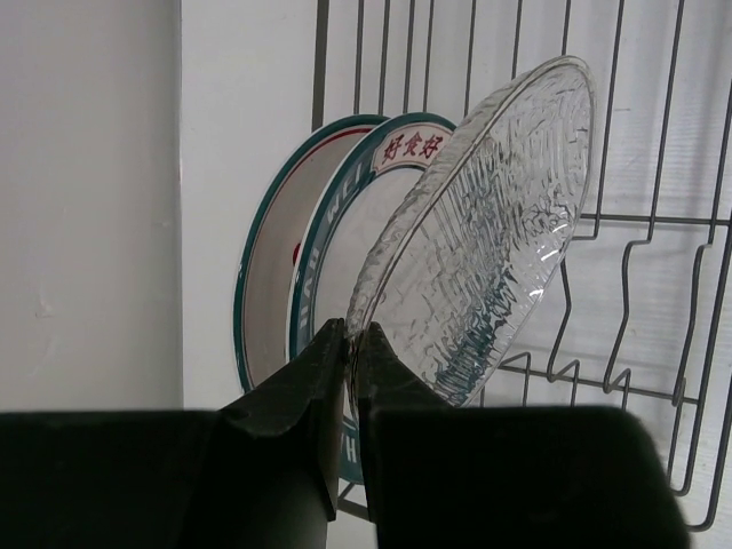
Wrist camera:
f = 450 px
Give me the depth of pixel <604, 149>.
approx. 11.6 inches
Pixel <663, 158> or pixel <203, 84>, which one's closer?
pixel <663, 158>
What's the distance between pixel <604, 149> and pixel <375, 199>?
approx. 6.9 inches
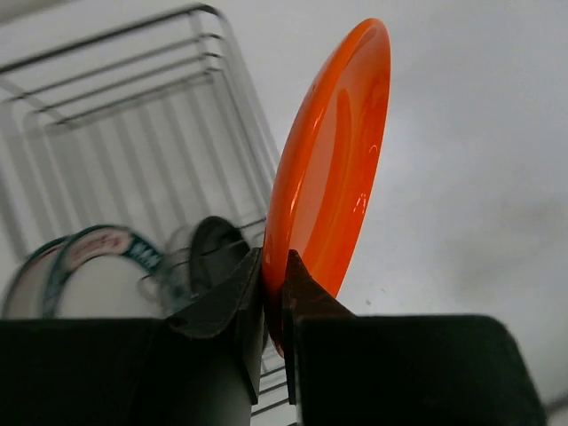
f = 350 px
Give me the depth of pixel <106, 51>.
approx. 16.9 inches
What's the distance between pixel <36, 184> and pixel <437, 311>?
approx. 20.5 inches
